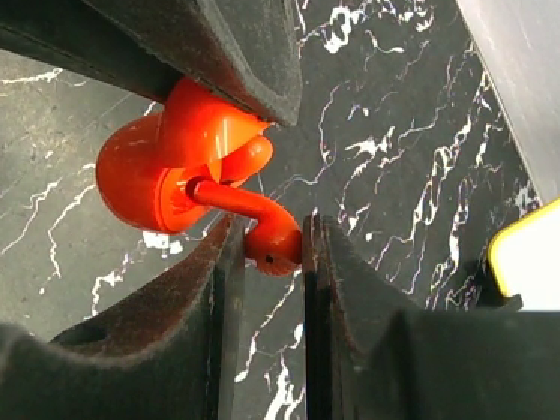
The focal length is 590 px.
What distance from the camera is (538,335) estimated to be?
0.034 meters

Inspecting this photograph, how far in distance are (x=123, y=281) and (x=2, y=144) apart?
0.272 ft

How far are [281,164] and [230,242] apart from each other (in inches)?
9.66

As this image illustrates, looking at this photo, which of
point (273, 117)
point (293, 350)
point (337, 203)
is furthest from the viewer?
point (337, 203)

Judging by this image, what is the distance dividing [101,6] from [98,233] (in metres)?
0.203

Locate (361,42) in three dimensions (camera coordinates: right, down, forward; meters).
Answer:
(0.060, -0.124, 0.426)

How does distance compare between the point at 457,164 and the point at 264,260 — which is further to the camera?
the point at 457,164

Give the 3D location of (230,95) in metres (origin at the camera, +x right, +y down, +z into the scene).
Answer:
(-0.010, -0.024, 0.122)

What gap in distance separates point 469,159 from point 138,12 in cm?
49.2

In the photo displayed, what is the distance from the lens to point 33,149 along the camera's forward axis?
0.257m

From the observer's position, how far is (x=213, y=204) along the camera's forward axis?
0.150 metres

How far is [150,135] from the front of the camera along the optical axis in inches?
5.68

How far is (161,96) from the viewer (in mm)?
138

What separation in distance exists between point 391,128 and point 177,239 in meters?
0.212

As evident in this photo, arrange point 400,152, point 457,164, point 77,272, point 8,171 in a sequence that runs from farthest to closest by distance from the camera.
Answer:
point 457,164, point 400,152, point 77,272, point 8,171

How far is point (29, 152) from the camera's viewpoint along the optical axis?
0.256 metres

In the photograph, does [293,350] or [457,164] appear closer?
[293,350]

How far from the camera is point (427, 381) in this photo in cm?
3.3

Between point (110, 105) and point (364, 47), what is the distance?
0.712 feet

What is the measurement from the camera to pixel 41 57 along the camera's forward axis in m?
0.122

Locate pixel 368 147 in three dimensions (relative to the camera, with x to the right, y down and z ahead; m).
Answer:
(0.065, -0.046, 0.428)

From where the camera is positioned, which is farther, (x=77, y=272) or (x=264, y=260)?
(x=77, y=272)

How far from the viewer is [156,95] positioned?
5.42 inches
